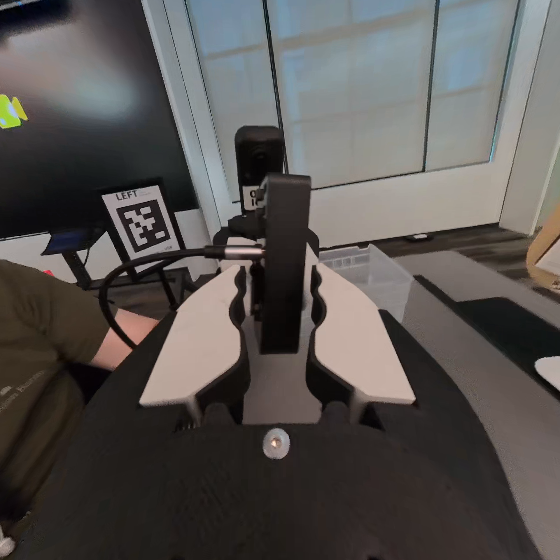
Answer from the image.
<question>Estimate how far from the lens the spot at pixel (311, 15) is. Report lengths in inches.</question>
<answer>85.4in</answer>
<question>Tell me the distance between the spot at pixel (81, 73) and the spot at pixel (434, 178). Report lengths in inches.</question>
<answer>122.6in</answer>
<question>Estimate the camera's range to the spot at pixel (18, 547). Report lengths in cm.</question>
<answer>26.1cm</answer>
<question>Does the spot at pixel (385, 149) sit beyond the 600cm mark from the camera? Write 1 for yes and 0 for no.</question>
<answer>0</answer>
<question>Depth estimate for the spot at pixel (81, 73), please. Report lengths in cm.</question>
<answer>113.0cm</answer>
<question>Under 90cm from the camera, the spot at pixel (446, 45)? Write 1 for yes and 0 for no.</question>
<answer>0</answer>
